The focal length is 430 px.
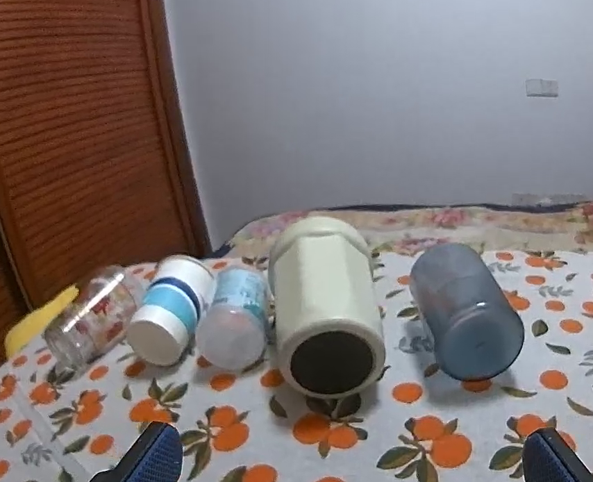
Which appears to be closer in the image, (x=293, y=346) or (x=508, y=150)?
(x=293, y=346)

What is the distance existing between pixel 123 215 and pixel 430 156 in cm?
159.7

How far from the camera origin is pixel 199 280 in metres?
0.387

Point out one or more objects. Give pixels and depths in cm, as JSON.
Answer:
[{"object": "smoky blue cup", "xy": [465, 312], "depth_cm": 25.1}]

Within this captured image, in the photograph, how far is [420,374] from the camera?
28.5 centimetres

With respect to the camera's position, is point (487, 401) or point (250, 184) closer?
point (487, 401)

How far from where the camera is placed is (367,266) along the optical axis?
32.6 centimetres

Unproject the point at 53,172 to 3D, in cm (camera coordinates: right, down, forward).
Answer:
(-61.3, -19.1, 94.8)

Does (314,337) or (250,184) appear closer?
(314,337)

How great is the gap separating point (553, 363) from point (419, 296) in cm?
11.7

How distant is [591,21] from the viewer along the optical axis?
63.35 inches

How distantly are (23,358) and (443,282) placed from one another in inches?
17.81

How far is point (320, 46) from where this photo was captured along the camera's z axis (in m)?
2.129

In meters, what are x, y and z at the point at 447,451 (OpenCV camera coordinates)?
(0.086, 0.120, 0.213)

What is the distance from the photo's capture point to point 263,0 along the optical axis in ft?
6.931

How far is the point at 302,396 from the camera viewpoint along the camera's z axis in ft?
0.940

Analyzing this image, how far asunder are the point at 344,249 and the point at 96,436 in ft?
0.790

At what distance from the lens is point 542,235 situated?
1.140 m
